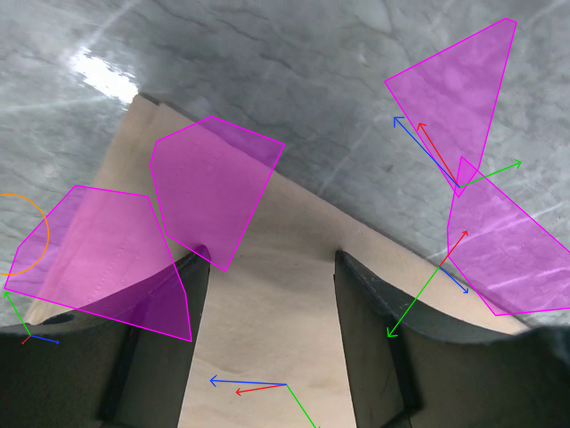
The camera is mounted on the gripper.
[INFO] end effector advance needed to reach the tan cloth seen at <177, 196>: 0.010 metres
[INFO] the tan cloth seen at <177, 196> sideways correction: 0.035 metres left
